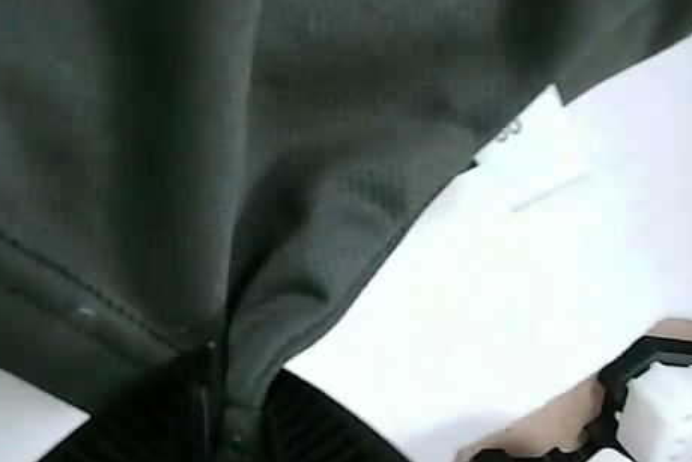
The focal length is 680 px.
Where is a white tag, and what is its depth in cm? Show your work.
Location: (533, 158)
Edges: (483, 175), (571, 128)
Size in pixels = sqrt((571 - 483)^2 + (175 - 128)^2) = 100 px
Actual size ≈ 2.0 cm
Depth = focal length * actual size / size in pixels = 680 * 2.0 / 100 = 13.6 cm
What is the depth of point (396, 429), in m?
0.184
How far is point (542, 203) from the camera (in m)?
0.153
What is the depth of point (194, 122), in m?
0.112
